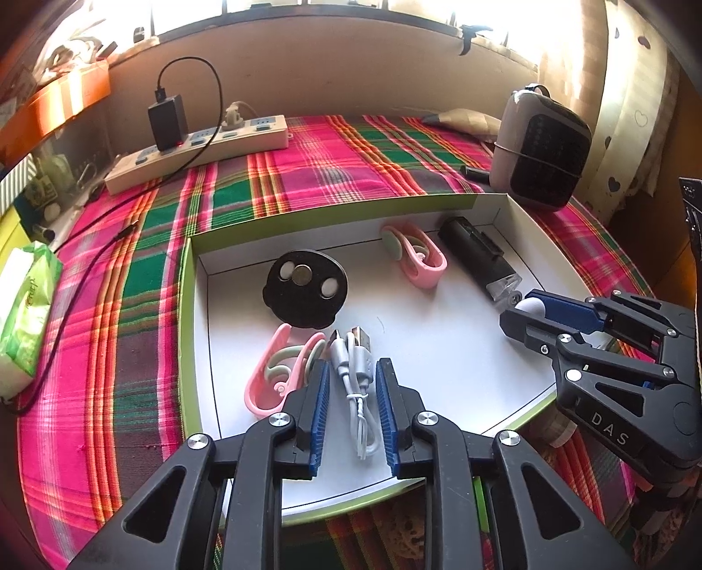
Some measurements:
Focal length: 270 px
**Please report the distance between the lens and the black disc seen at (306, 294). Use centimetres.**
It's roughly 13.7 centimetres from the lens.

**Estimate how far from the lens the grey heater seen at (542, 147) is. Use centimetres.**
Depth: 18.8 centimetres.

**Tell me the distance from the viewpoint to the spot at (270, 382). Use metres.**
Looks like 0.111 metres.

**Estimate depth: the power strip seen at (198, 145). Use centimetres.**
Approximately 24.4 centimetres.

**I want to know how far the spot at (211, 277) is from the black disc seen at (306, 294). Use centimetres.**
I'd say 7.1 centimetres.

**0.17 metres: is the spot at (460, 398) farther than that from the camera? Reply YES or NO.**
NO

